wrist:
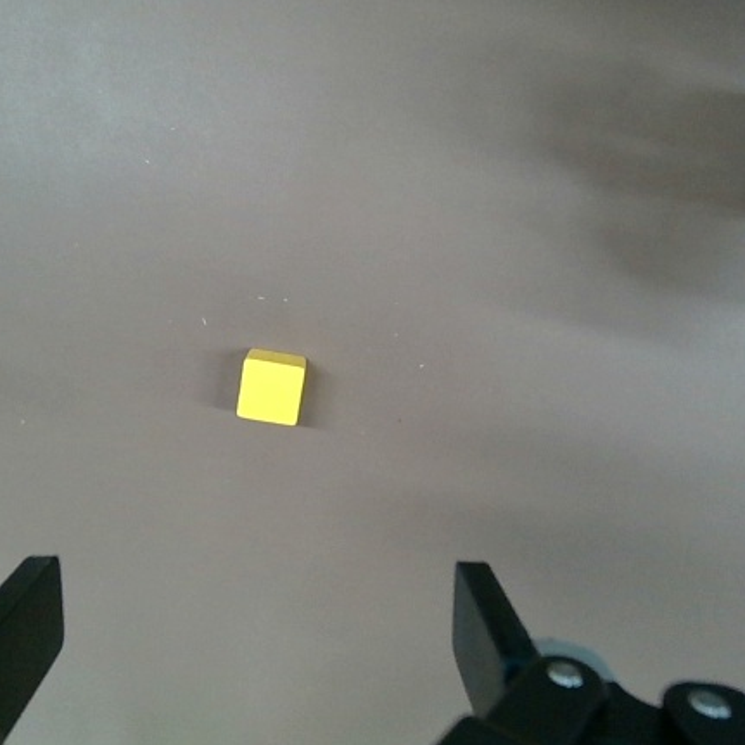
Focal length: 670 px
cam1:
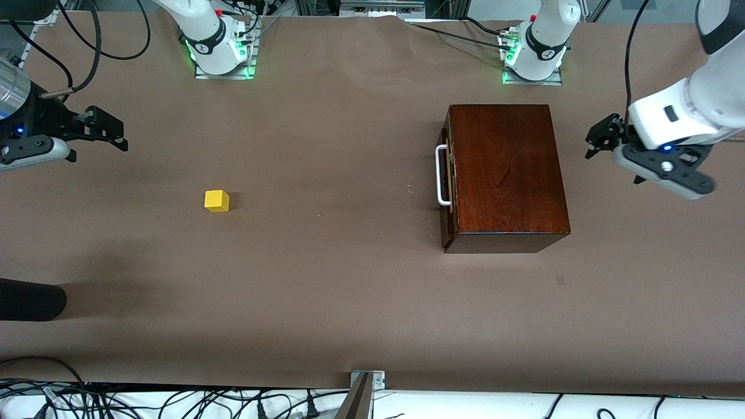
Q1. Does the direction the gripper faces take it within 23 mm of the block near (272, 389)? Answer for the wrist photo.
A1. no

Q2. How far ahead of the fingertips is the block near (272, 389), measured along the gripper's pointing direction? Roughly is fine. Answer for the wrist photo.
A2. 390 mm

